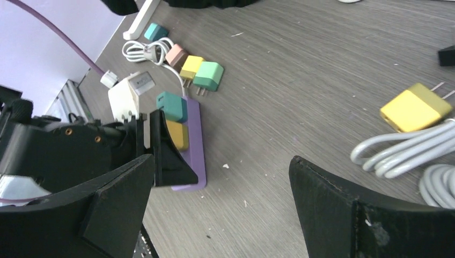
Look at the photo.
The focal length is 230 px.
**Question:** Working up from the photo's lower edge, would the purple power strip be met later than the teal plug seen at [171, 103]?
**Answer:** No.

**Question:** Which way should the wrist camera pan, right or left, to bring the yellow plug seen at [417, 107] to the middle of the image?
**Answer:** Right.

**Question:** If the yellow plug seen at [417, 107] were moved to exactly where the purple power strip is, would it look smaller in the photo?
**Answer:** Yes.

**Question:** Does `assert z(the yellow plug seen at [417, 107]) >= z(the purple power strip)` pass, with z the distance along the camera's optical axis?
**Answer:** No.

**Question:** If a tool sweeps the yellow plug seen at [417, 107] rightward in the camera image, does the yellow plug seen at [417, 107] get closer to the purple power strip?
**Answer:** No.

